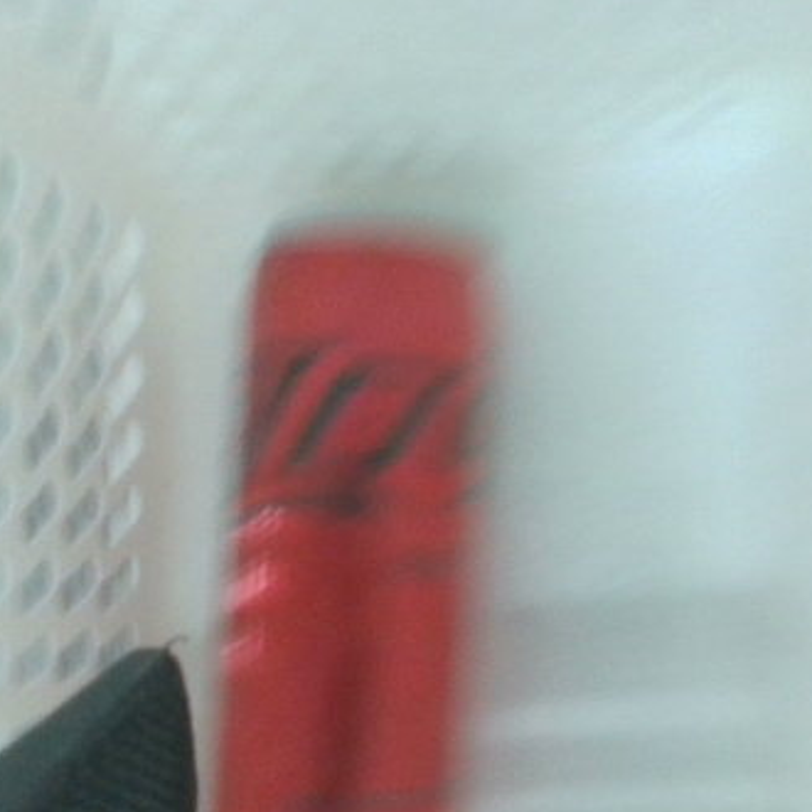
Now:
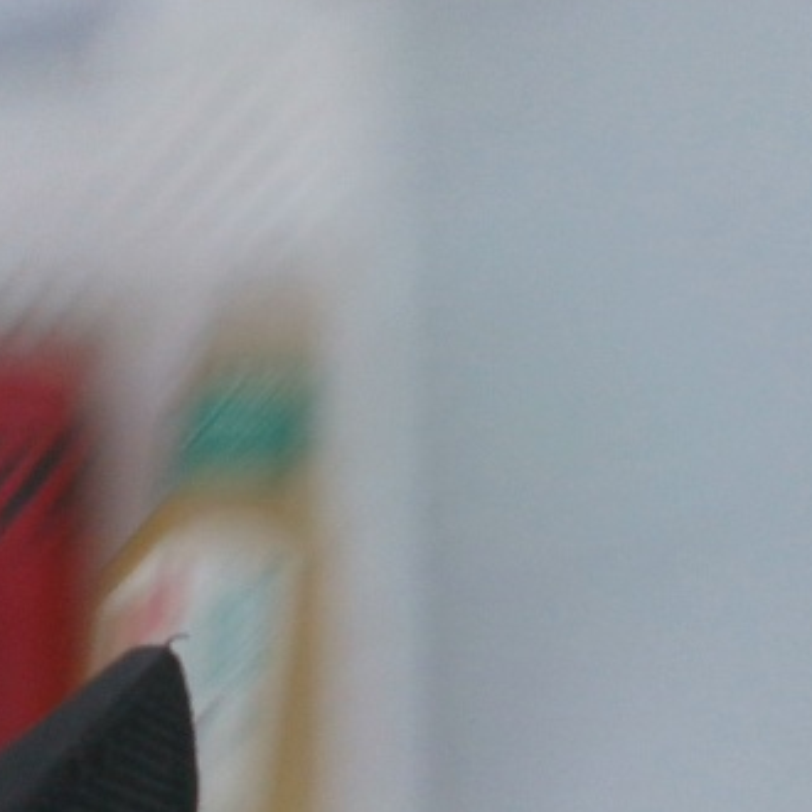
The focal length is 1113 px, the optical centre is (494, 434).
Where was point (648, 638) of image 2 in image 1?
out of view
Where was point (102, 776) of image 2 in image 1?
on the gripper
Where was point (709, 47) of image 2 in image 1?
out of view
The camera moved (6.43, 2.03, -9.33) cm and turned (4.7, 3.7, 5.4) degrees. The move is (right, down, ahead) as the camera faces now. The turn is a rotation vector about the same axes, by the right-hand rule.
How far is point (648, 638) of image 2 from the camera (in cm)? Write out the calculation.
Same point in image 1: out of view, so can't triangulate
Depth ≈ 34.7 cm
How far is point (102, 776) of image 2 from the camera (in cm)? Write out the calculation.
Same point in image 1: it moves with the camera, so can't triangulate
Depth ≈ 9.4 cm
